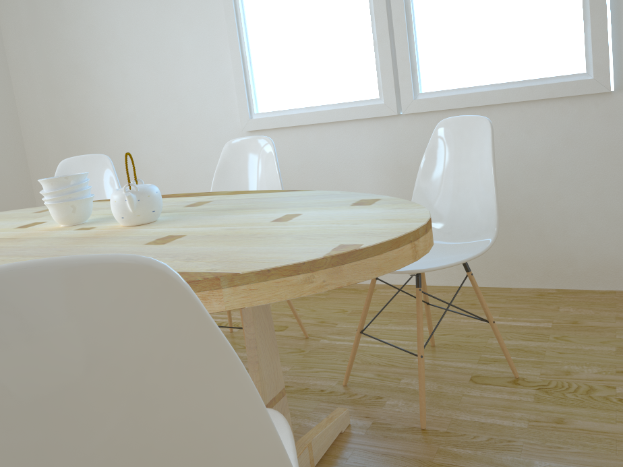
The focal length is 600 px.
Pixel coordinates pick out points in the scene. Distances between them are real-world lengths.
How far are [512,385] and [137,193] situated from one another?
1.36m

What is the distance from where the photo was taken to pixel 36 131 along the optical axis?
4.17m

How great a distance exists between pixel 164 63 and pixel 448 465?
2791 mm

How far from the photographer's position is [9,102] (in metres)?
4.14

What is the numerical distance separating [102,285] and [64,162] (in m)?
2.57

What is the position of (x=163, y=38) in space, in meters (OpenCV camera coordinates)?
(-0.88, -1.16, 3.49)

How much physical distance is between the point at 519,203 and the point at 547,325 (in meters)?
0.63

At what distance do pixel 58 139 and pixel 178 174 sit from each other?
40.5 inches

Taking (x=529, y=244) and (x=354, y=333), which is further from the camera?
(x=529, y=244)

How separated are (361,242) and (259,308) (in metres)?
0.46

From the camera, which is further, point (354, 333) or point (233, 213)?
point (354, 333)

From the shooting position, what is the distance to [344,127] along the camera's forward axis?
3116mm

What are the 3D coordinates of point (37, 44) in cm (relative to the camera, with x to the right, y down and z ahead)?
(-184, -127, 396)

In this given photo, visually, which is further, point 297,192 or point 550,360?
point 550,360

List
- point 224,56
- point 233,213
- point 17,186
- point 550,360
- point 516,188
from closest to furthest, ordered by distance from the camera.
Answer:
point 233,213, point 550,360, point 516,188, point 224,56, point 17,186

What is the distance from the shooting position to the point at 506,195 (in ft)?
9.29

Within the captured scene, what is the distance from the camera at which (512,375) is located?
2091 mm

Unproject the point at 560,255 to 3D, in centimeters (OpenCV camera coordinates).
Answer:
(117, 10, 279)

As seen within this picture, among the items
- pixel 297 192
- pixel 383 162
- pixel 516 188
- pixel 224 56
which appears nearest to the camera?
pixel 297 192

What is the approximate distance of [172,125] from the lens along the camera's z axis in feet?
11.9

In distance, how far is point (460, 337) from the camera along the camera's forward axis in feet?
8.03

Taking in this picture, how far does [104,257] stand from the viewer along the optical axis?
1.86ft

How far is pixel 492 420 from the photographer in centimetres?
184
